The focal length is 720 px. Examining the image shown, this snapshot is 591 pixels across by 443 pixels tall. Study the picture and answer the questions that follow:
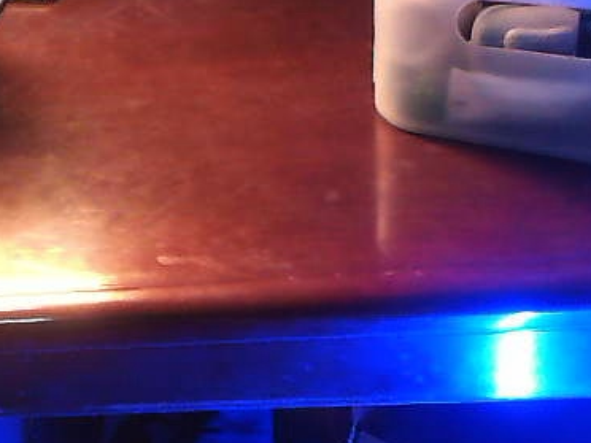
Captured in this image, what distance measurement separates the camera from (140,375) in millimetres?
277

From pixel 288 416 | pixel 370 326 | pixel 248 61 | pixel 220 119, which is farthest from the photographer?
pixel 288 416

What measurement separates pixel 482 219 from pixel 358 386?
0.08 metres

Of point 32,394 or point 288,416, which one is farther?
point 288,416

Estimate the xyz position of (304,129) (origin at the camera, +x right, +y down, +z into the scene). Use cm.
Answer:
(0.4, -4.5, 35.2)

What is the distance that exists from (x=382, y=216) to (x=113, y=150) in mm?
141

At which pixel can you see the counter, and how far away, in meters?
(188, 161), 0.339 meters

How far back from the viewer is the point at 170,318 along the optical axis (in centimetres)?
26.5

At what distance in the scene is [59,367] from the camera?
27.5 cm

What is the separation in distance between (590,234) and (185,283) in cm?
15.2

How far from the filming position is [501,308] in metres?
0.26

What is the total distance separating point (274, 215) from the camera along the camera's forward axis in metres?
0.30

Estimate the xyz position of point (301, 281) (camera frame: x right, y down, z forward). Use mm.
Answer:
(2, 22, 269)

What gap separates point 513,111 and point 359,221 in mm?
79

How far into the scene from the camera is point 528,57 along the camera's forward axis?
0.29 meters

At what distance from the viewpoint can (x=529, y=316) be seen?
259mm

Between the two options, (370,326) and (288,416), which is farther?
(288,416)

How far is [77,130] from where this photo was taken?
1.209 feet
